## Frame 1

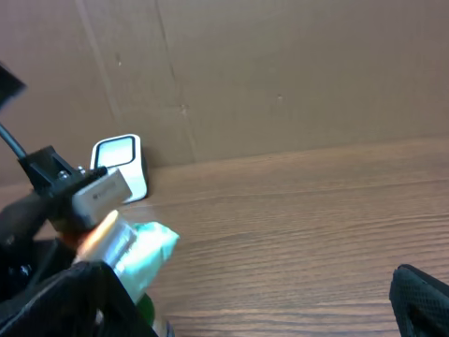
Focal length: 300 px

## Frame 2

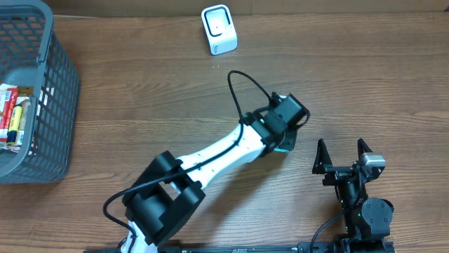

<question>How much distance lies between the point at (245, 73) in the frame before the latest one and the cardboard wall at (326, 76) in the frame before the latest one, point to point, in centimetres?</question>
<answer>15.0</answer>
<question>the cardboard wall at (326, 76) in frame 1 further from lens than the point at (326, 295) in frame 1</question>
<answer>yes</answer>
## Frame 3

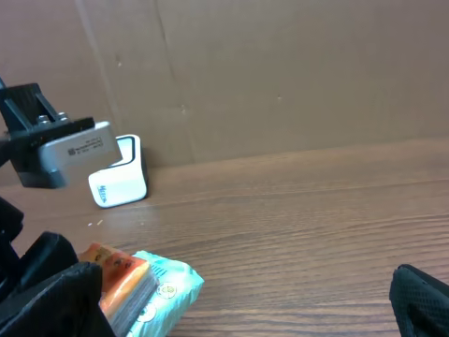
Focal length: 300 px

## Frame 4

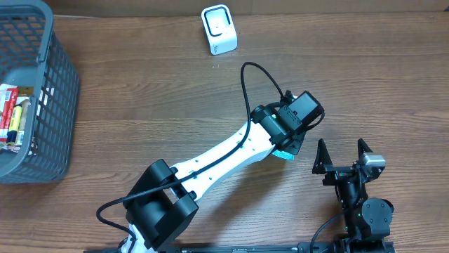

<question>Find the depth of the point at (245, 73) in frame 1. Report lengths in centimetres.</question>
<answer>56.8</answer>
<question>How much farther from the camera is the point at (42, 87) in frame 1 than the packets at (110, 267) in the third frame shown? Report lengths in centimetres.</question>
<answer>44.2</answer>
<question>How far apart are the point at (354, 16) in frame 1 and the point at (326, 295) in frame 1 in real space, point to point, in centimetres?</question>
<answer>45.4</answer>
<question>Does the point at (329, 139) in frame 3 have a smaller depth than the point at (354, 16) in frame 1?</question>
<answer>no</answer>
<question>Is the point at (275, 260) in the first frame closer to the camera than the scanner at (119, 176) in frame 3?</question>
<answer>yes</answer>
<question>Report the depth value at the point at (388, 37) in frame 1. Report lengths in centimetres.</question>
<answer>50.7</answer>
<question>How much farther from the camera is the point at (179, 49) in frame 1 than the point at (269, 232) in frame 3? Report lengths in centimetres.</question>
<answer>16.2</answer>
